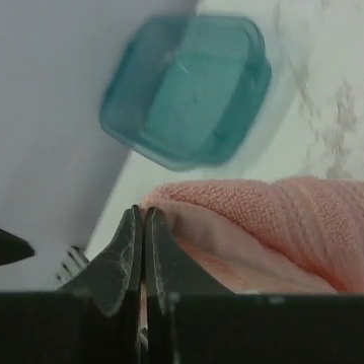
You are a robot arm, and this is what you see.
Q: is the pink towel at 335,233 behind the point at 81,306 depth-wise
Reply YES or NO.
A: YES.
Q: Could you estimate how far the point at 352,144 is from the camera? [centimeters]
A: 49.6 centimeters.
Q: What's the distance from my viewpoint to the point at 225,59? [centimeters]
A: 69.7 centimeters.
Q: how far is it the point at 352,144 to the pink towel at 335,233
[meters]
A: 0.360 meters.
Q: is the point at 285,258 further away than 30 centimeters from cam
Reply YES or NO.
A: NO.
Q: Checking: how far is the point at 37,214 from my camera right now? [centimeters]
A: 81.4 centimeters.
